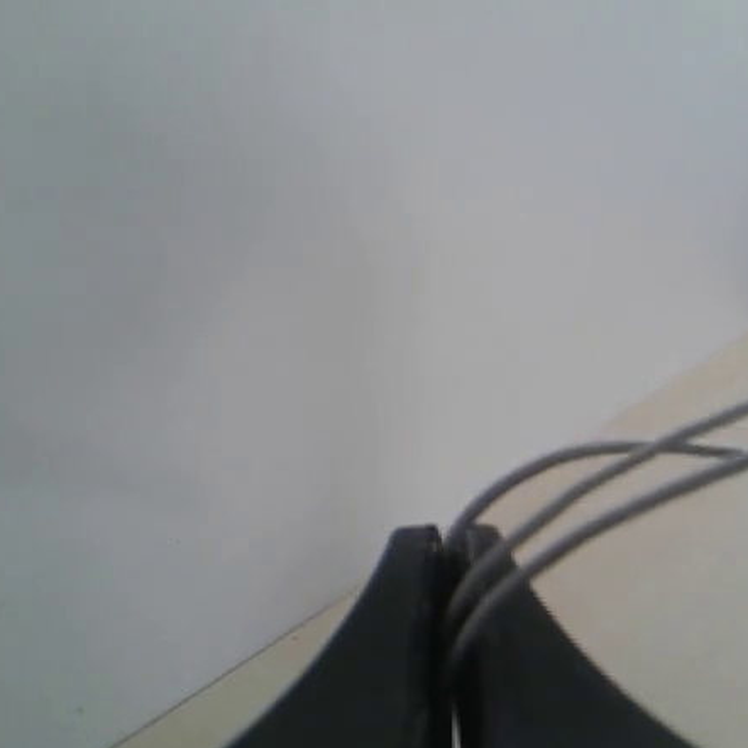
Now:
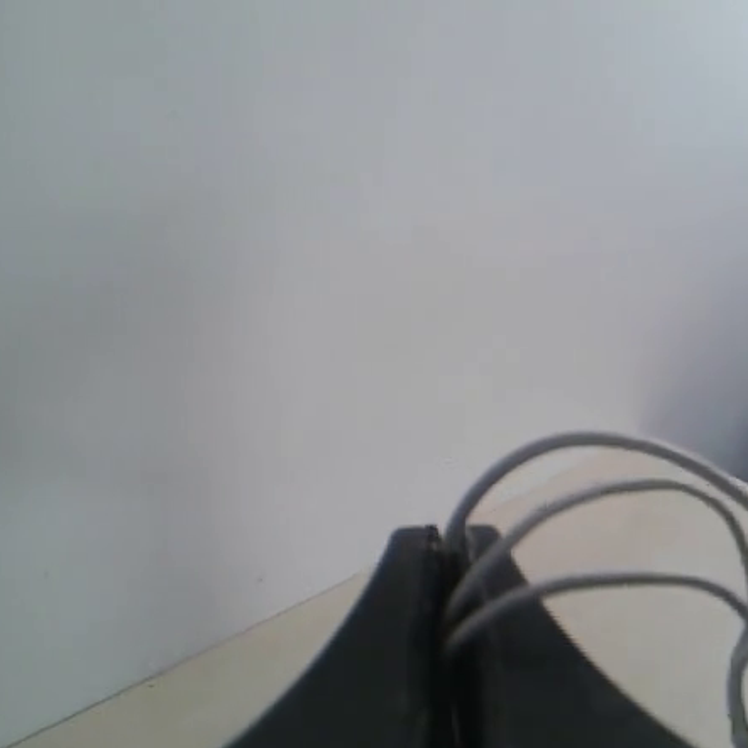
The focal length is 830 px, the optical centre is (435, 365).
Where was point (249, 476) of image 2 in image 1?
[358, 420]
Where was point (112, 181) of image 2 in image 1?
[171, 131]
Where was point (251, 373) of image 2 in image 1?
[343, 314]
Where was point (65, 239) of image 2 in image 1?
[135, 199]
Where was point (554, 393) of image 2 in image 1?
[660, 293]
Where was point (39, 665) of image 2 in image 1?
[187, 629]
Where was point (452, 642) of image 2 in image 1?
on the gripper
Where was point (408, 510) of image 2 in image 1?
[524, 434]
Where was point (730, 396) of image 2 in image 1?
out of view
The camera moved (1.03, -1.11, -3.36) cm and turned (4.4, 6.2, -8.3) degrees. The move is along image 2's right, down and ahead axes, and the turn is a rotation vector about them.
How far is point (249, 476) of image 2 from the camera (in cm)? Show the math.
Match in image 1: (358, 420)
Lens distortion: small
Without the rotation = (358, 420) rotated by (-4.4, -6.2, 8.3) degrees = (253, 467)
Shift in y = 467 - 476 = -9 px, too small to triangulate
Estimated depth: about 64.4 cm
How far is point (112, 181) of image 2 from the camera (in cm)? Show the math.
Match in image 1: (171, 131)
Lens distortion: small
Without the rotation = (171, 131) rotated by (-4.4, -6.2, 8.3) degrees = (108, 148)
Shift in y = 148 - 181 = -33 px
Pixels from centre = 148 - 365 = -217 px
Depth = (focal length * move down - pixels from centre * move ahead) / shift = (830 * (-1.11) - (-217) * (-3.36)) / (-33) = (-921.3 - 729.12) / (-33) = -1650.42 / (-33) = 50.0 cm
